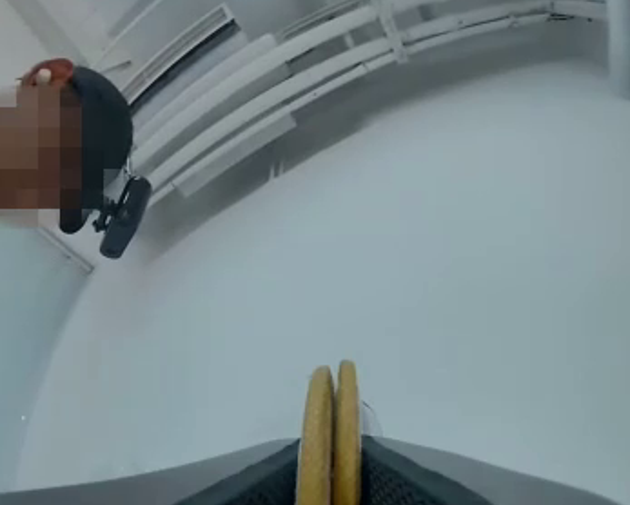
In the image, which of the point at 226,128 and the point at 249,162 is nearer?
the point at 226,128

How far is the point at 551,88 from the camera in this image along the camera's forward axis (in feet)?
3.07

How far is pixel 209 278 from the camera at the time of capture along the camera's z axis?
1124 mm

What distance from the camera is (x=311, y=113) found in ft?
6.27

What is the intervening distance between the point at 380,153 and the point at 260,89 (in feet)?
2.60

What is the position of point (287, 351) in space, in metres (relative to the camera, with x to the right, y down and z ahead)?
(-0.071, 0.244, 0.649)

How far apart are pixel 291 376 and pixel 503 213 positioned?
0.67m

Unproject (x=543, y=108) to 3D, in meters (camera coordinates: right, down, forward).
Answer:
(0.882, -0.619, 0.853)

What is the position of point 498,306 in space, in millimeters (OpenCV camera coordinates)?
(359, 95, 462)

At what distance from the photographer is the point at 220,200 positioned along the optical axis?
1.82 m

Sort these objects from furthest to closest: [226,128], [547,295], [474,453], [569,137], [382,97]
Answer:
[382,97] > [226,128] > [569,137] > [547,295] > [474,453]

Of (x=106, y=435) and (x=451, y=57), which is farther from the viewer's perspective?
(x=451, y=57)

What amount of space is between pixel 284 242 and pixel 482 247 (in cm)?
66.1

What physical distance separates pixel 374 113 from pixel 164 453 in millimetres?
1841

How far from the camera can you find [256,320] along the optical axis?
0.79 m

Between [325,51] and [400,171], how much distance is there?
90.8cm

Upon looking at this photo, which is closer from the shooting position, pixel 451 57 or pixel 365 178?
pixel 365 178

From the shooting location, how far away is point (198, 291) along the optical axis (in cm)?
109.9

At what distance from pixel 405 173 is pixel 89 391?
1.70m

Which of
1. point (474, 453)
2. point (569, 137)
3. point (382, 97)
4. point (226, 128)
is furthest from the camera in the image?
point (382, 97)

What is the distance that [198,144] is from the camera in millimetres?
1514

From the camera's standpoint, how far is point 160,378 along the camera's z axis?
836mm

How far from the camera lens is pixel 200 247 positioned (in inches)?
56.15
